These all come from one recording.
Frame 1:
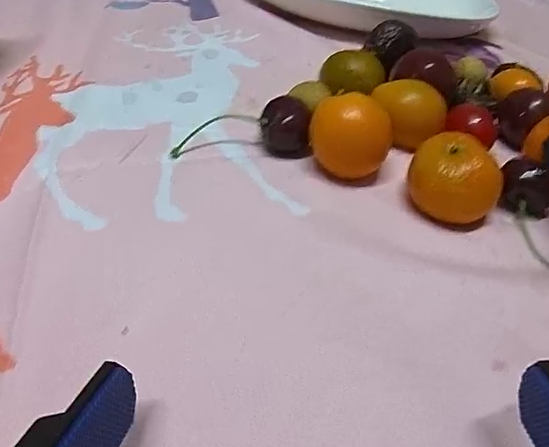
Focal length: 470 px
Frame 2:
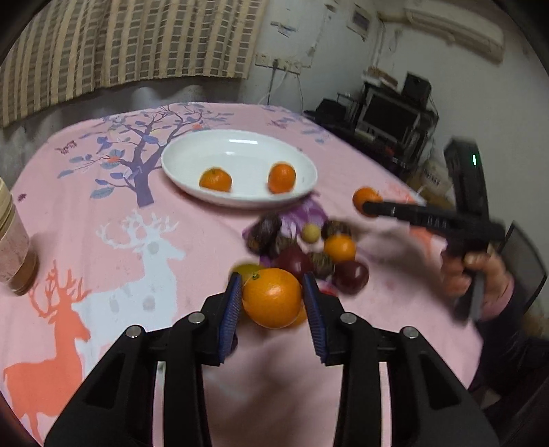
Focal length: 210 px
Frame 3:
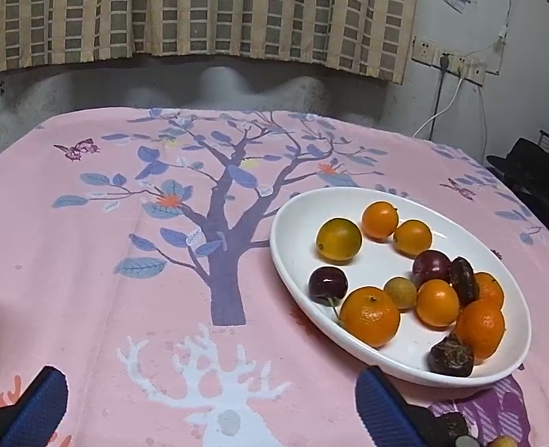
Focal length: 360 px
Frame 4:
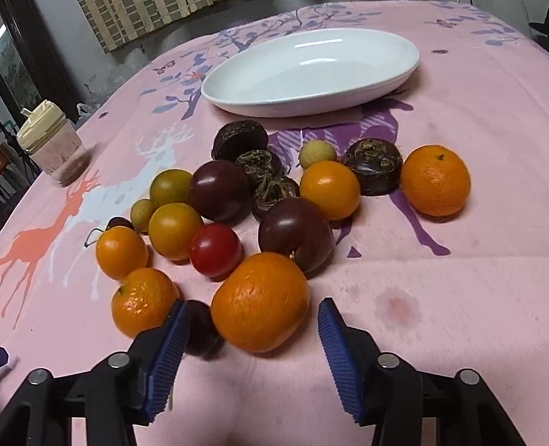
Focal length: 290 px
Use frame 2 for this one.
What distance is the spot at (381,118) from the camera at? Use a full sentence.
The range from the camera to the spot at (381,118) is 1306 millimetres.
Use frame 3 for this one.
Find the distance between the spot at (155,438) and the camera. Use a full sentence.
Along the camera's viewing axis, the spot at (155,438) is 157 millimetres out.
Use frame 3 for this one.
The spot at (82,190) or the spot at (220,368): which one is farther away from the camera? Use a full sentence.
Of the spot at (82,190) and the spot at (220,368), the more distant from the viewpoint is the spot at (82,190).
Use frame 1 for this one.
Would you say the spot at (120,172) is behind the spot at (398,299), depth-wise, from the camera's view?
yep
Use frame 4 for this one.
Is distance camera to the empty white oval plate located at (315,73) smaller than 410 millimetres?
yep
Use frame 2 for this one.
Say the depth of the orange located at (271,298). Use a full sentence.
From where the picture was taken, the orange located at (271,298) is about 117 millimetres away.
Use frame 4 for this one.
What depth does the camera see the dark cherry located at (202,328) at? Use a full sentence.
The depth of the dark cherry located at (202,328) is 126 millimetres.
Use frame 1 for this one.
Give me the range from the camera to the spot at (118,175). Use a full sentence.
The range from the camera to the spot at (118,175) is 210 millimetres.
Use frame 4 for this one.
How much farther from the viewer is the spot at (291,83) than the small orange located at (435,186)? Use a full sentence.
The depth of the spot at (291,83) minus the depth of the small orange located at (435,186) comes out to 174 millimetres.
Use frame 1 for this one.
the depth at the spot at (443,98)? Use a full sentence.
Relative to the camera, the spot at (443,98) sits at a depth of 250 millimetres.
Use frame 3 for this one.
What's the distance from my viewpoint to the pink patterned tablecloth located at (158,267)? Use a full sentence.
The pink patterned tablecloth located at (158,267) lies at roughly 275 millimetres from the camera.
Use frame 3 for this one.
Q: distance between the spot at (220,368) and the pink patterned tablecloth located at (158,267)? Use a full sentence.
A straight line from the spot at (220,368) to the pink patterned tablecloth located at (158,267) would be 107 millimetres long.
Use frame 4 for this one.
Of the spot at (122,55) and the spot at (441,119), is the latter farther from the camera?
nope
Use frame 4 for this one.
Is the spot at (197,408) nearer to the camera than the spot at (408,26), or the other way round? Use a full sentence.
Comparing the spot at (408,26) and the spot at (197,408), the smaller distance from the camera belongs to the spot at (197,408).
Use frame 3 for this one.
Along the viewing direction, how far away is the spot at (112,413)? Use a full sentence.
From the lens, the spot at (112,413) is about 163 millimetres away.
